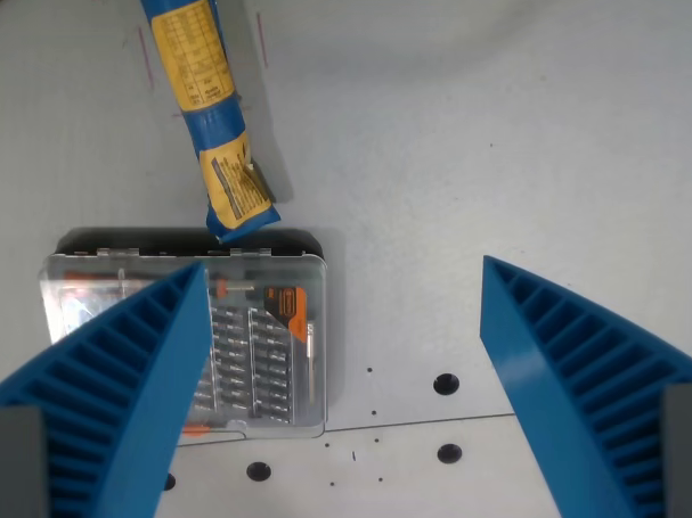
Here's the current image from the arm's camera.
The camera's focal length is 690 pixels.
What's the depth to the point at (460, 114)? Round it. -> 40cm.
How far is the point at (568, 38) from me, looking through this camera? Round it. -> 39cm.
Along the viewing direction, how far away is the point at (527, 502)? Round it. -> 52cm.
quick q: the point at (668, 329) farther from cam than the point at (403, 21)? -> Yes.
